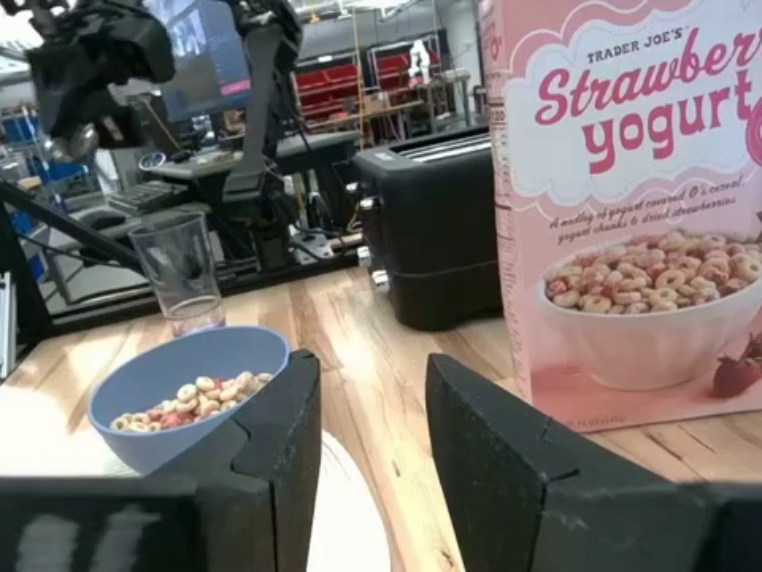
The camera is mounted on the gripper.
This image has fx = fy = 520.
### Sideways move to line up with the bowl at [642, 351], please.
17.4 centimeters to the right

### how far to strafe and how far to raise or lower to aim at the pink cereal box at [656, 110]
15.0 centimeters to the right, then 4.8 centimeters up

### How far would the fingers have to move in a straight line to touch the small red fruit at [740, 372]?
Roughly 31.1 centimeters

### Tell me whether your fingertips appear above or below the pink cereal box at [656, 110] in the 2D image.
Below

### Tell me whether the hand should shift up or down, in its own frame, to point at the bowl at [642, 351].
Down

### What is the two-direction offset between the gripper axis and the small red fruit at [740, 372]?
23.5 centimeters to the right, then 10.1 centimeters down

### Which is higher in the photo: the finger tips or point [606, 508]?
The finger tips

